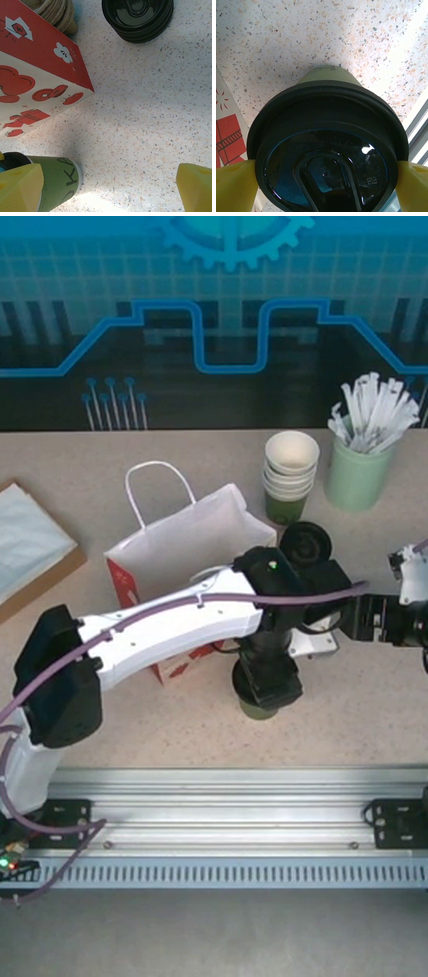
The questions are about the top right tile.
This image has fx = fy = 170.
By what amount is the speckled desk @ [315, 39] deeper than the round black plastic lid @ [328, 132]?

Roughly 10 cm

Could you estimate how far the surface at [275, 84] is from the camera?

Roughly 19 cm

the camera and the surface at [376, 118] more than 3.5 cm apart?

Yes

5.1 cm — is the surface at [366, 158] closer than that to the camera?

No

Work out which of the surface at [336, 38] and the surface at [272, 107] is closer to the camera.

The surface at [272, 107]

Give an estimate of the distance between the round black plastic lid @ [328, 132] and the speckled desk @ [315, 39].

Roughly 12 cm

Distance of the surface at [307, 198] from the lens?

Roughly 9 cm

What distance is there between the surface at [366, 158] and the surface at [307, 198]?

Roughly 4 cm

